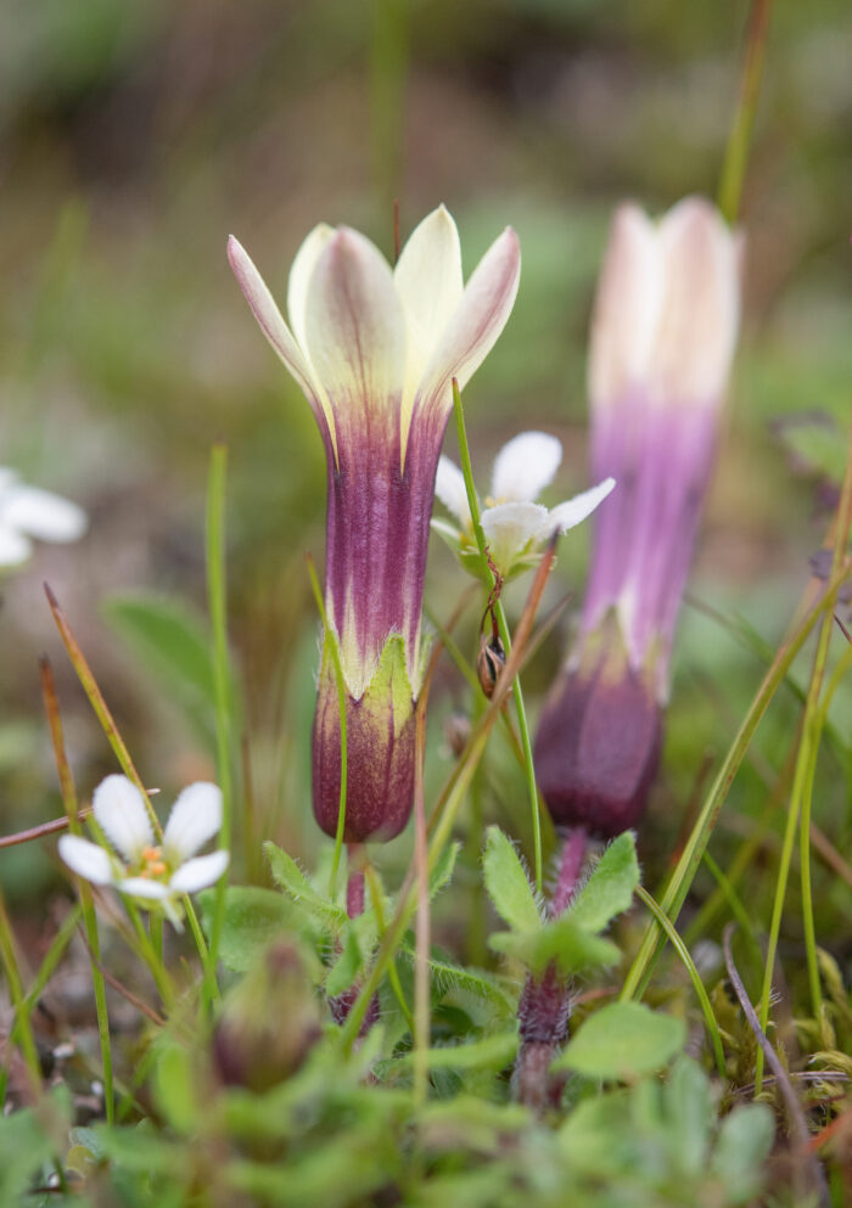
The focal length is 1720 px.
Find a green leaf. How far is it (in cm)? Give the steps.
Pixel: (171, 655)
Endpoints: (133, 595), (214, 751)
Apparent span = sqrt((214 - 133)^2 + (751 - 595)^2) = 176 px
Real span ≈ 1.4 cm
Distance from the camera = focal length * real span / apparent span = 1720 * 1.4 / 176 = 13.7 cm
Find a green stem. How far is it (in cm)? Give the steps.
Pixel: (219, 686)
Endpoints: (214, 998), (219, 443)
Apparent span = sqrt((219 - 214)^2 + (998 - 443)^2) = 555 px
Real span ≈ 3.2 cm
Distance from the camera = focal length * real span / apparent span = 1720 * 3.2 / 555 = 9.9 cm
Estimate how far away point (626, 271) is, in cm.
12.2
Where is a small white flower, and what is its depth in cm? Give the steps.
Pixel: (515, 503)
Endpoints: (442, 534), (612, 478)
Apparent span = sqrt((612 - 442)^2 + (534 - 478)^2) = 179 px
Real span ≈ 1.1 cm
Distance from the camera = focal length * real span / apparent span = 1720 * 1.1 / 179 = 10.6 cm
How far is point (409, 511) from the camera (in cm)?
10.0
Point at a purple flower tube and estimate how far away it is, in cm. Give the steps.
Pixel: (648, 504)
Endpoints: (594, 830), (691, 197)
Apparent span = sqrt((691 - 594)^2 + (830 - 197)^2) = 640 px
Real span ≈ 4.4 cm
Distance from the camera = focal length * real span / apparent span = 1720 * 4.4 / 640 = 11.8 cm
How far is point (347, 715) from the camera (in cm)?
9.9
